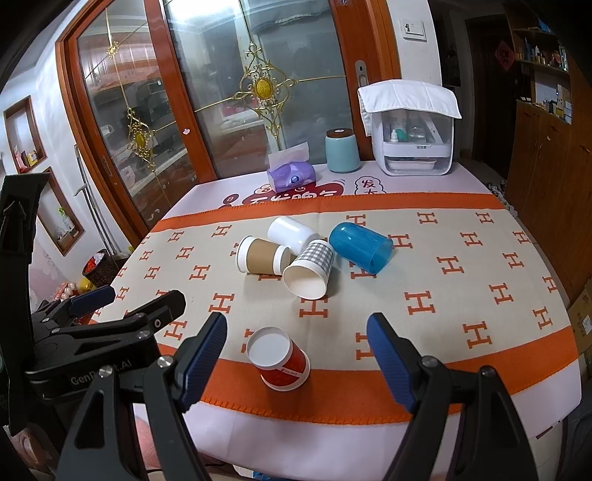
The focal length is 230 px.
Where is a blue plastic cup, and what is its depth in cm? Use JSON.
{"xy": [362, 246], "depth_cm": 36.6}
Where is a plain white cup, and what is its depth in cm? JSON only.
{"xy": [284, 231], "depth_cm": 44.1}
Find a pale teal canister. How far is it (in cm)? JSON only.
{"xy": [342, 152], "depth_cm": 66.0}
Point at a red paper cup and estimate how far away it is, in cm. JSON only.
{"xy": [282, 365], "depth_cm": 23.0}
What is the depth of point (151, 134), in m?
0.823
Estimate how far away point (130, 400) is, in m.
0.063
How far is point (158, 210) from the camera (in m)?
1.473
